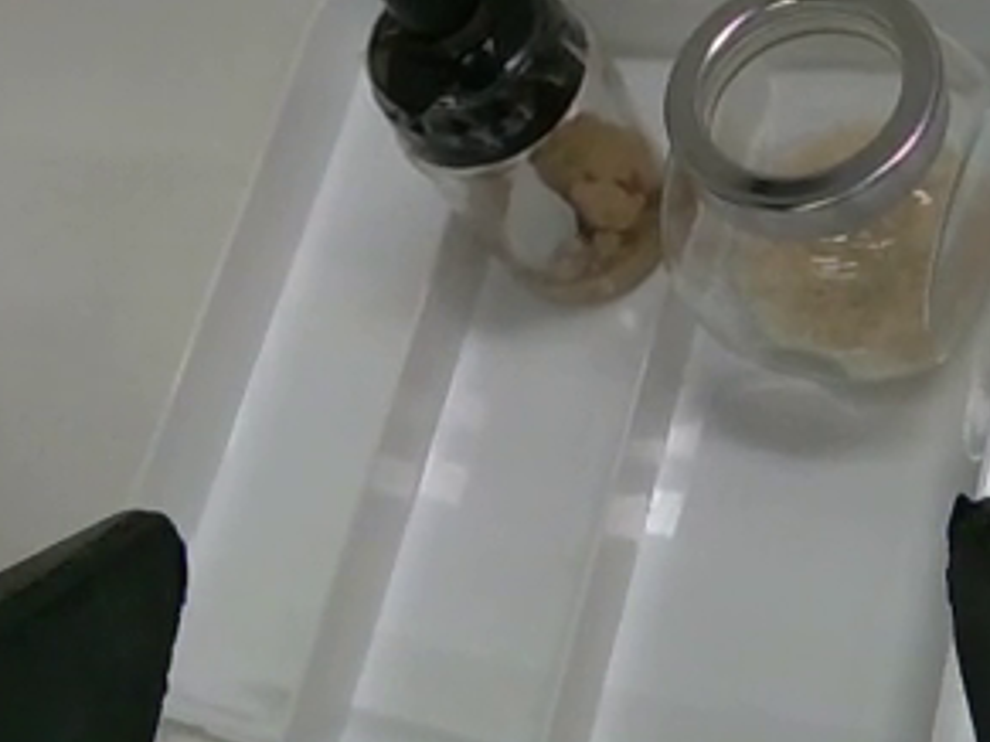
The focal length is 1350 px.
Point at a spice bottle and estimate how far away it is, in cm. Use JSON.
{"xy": [501, 93], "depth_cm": 35.3}
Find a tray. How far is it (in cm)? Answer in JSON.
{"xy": [546, 570], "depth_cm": 41.4}
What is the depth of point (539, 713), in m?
0.40
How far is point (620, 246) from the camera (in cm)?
42.7
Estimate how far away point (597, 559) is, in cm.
40.3
